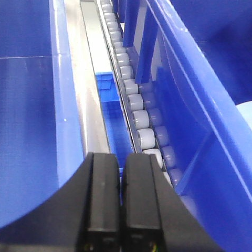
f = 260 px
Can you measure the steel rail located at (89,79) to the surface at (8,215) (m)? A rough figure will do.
About 0.22 m, straight-line.
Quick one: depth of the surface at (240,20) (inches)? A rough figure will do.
Looks like 20 in.
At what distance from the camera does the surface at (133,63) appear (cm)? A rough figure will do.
It's about 48 cm away.
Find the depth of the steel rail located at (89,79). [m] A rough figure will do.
Estimated at 0.41 m.
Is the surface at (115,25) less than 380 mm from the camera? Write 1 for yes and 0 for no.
0
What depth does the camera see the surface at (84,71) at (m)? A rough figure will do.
It's roughly 0.42 m from the lens.
